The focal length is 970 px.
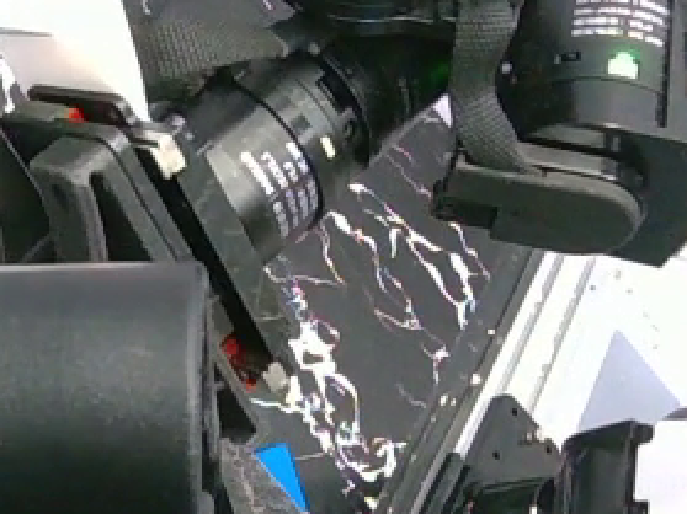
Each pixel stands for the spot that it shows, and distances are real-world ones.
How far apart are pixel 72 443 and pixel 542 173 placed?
8.26 inches

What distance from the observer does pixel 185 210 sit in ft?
0.791

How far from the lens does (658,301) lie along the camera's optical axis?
0.861 meters

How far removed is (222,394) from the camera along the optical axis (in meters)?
0.253

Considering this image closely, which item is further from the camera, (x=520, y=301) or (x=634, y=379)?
(x=634, y=379)

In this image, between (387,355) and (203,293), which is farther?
(387,355)

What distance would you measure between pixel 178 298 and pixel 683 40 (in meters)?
0.230

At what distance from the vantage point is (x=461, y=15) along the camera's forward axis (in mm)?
269

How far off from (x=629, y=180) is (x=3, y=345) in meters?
0.221

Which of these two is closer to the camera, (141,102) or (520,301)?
(141,102)

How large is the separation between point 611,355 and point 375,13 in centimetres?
60.3

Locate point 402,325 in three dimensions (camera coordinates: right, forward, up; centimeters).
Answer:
(3.7, 66.1, -4.7)

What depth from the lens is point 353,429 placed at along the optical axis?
23.72 inches

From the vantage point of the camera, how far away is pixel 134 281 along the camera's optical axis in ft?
0.338

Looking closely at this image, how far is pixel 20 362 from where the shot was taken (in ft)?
0.304

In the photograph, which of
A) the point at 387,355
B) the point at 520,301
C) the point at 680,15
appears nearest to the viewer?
the point at 680,15

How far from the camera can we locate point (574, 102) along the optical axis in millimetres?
282

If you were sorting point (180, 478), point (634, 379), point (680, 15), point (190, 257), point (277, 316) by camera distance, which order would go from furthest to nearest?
1. point (634, 379)
2. point (680, 15)
3. point (277, 316)
4. point (190, 257)
5. point (180, 478)

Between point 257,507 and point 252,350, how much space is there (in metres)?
0.164

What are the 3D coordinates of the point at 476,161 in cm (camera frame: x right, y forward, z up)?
(3.5, 28.2, 2.6)

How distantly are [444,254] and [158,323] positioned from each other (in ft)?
2.041

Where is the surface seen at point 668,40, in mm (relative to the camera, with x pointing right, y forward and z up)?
(87, 293, 59)

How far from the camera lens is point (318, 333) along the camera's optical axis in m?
0.609
